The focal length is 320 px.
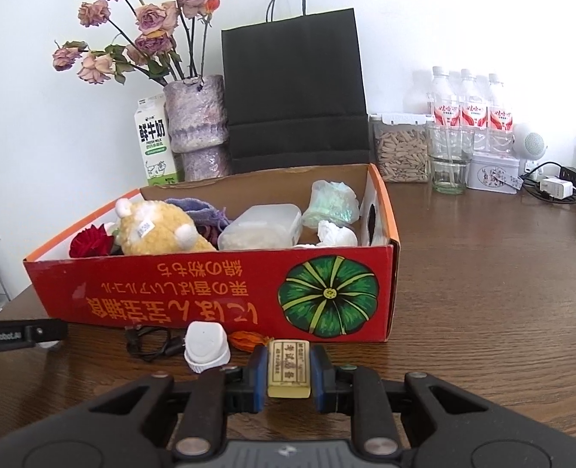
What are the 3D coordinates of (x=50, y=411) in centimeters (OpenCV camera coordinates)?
(-17.3, 11.9, 15.5)

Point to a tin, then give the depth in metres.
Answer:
(494, 173), 0.476 metres

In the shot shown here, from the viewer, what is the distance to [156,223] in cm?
20.5

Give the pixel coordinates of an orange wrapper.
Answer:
[247, 339]

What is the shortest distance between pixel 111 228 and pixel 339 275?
0.828 feet

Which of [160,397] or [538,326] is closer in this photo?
[160,397]

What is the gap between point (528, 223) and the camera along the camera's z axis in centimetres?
35.0

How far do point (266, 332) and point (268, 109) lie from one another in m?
0.463

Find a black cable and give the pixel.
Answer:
(147, 341)

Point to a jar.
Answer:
(401,146)

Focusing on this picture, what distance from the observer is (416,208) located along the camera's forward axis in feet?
1.409

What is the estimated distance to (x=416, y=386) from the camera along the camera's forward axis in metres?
0.076

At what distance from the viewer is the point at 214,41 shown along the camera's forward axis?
60.9cm

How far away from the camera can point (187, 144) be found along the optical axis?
0.600 metres

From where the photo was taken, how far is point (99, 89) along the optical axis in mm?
712

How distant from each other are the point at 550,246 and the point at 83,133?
1082mm

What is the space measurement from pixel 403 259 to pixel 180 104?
50.7cm

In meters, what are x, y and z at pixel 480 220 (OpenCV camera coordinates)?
(0.255, -0.026, 0.371)

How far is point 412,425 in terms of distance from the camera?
2.83 inches

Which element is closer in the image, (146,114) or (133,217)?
(133,217)

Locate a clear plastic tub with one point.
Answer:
[259, 226]

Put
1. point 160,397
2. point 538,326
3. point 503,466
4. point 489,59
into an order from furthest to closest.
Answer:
point 489,59 → point 538,326 → point 160,397 → point 503,466
